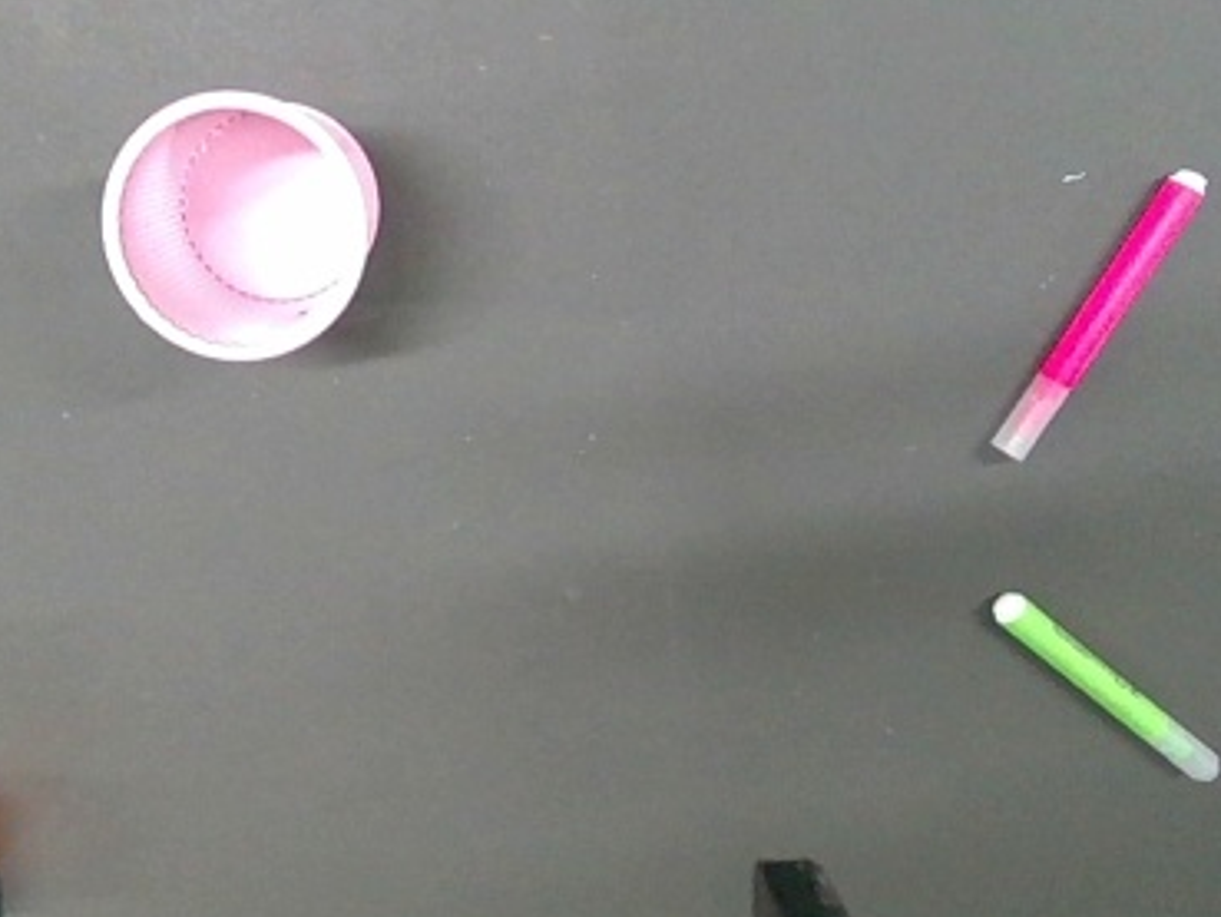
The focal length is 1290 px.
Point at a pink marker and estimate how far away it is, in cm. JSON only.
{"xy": [1176, 200], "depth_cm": 51.6}
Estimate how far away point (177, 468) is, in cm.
55.7
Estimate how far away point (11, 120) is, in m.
0.518
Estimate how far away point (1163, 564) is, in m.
0.561
